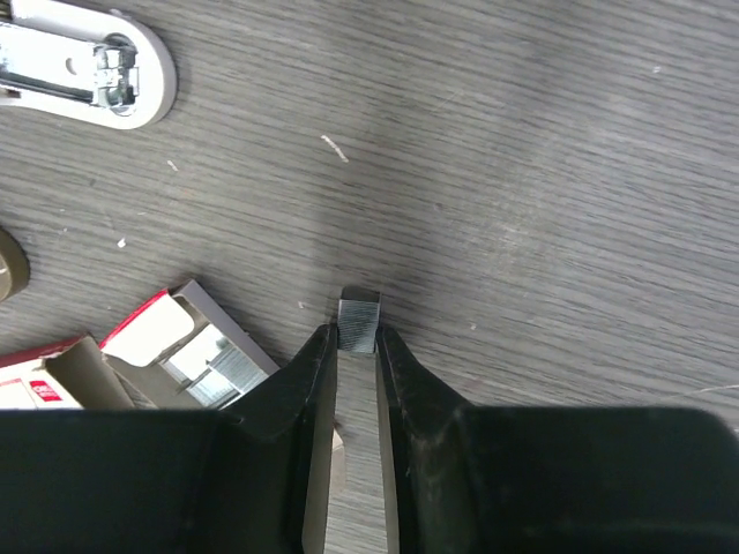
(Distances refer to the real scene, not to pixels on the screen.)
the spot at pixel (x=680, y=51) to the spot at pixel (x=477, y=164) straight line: 5.4cm.
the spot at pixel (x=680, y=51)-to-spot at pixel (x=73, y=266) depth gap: 4.1cm.
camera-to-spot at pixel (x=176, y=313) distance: 13.9cm.
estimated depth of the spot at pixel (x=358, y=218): 13.5cm.
